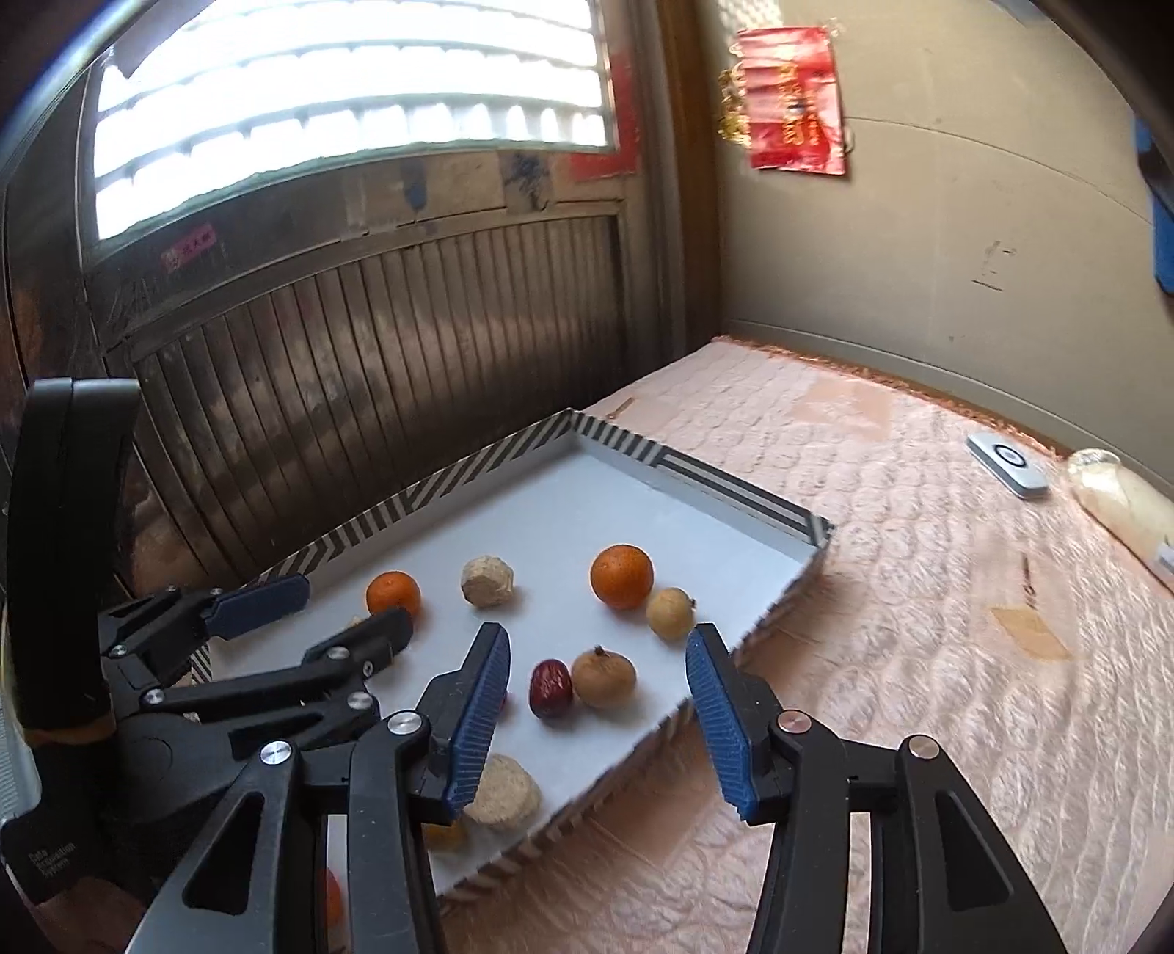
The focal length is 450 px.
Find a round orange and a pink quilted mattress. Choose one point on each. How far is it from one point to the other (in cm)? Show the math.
Round orange: at (621, 571), depth: about 22.1 cm
Pink quilted mattress: at (976, 551), depth: about 23.3 cm
Gap in the image plane: about 25.8 cm
Depth gap = 23.3 - 22.1 = 1.2 cm
Straight-line distance = sqrt(gap in the image plane^2 + depth gap^2) = sqrt(25.8^2 + 1.2^2) = 25.8 cm
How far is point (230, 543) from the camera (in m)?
0.304
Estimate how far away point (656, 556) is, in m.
0.265
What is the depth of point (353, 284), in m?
0.320
